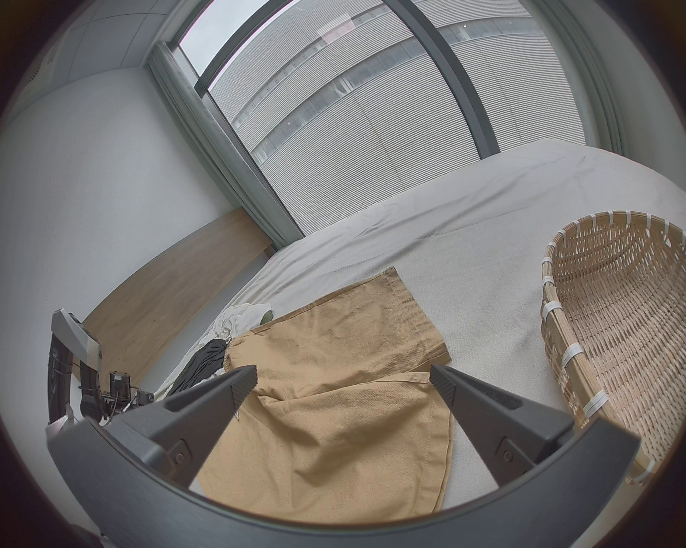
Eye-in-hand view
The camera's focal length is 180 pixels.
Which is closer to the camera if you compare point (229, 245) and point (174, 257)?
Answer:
Point (174, 257)
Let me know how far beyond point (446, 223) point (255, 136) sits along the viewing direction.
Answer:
Around 0.693 m
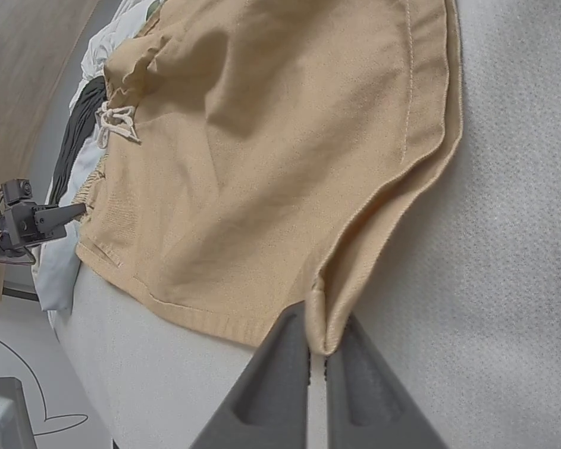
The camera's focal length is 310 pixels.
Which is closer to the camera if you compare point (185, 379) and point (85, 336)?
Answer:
Point (185, 379)
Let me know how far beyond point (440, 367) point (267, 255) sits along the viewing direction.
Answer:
Around 0.058 m
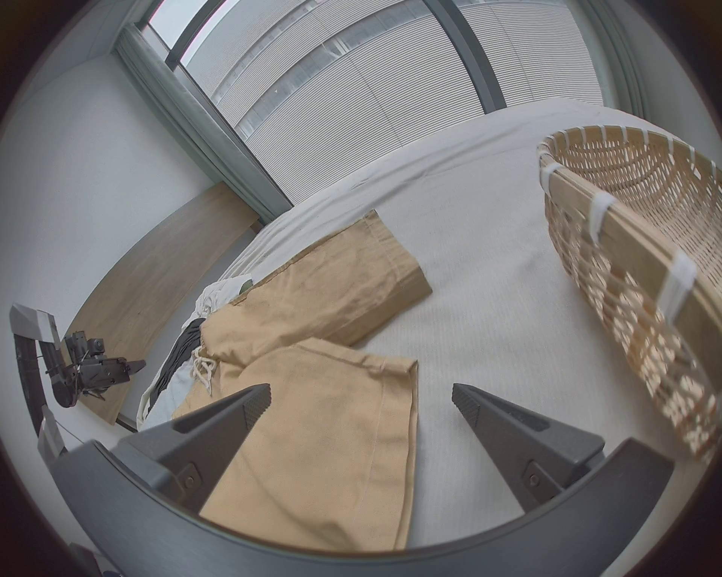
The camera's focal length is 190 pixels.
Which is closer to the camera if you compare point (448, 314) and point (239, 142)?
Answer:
Point (448, 314)
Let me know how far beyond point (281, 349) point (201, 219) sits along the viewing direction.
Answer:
Around 0.768 m
